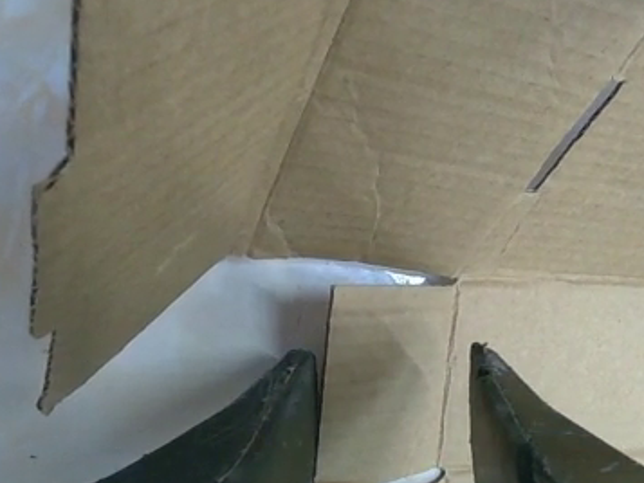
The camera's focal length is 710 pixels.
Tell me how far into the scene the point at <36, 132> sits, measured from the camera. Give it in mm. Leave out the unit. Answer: 136
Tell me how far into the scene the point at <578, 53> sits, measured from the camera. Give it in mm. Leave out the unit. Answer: 129
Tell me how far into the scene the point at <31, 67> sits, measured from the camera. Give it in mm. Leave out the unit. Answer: 136
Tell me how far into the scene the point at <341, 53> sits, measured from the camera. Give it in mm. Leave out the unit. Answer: 122
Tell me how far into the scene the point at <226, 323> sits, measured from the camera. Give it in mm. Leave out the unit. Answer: 149
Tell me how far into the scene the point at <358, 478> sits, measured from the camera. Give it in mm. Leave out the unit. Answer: 159
